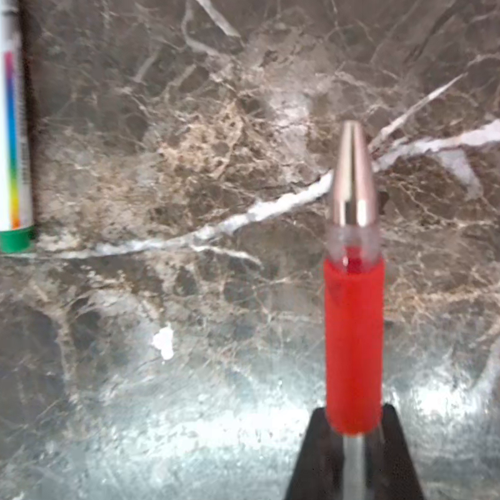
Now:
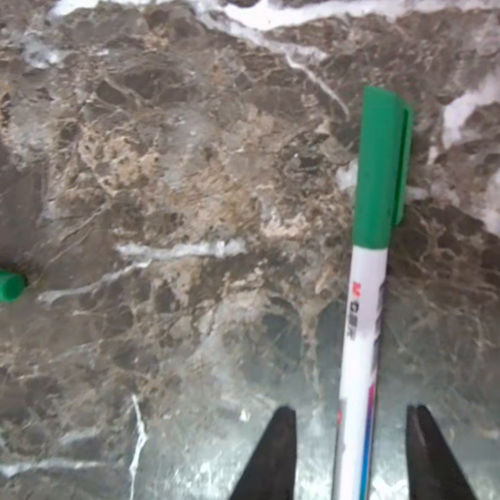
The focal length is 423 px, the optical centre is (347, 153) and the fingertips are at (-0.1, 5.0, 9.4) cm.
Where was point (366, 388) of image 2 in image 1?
[2, 53]
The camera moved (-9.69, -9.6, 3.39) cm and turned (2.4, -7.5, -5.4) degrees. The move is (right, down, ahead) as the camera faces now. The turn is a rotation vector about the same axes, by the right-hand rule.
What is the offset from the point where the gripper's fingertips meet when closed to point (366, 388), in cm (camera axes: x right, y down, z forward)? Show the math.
Same point in image 1: (2, 53)
Lens distortion: small
Without the rotation = (2, 53) rotated by (-2.4, 7.5, 5.4) degrees = (97, 53)
Parallax in y = 53 − 388 = -335 px
Pixels from centre = 53 − 153 = -100 px
Depth = (focal length × move down − pixels from centre × move ahead) ÷ parallax = (423 × (-9.6) − (-100) × 3.39) ÷ (-335) = (-4060.8 − (-339)) ÷ (-335) = -3721.8 ÷ (-335) = 11.1 cm
Right of the camera ≈ 0.5 cm
Down from the camera ≈ 5.8 cm
From the fingertips = (right, down, depth) − fingertips = (0.5, 5.8, 11.1) − (-0.1, 5.0, 9.4) = (0.6, 0.8, 1.7) cm
Would the fingertips close on that exact spot? maybe
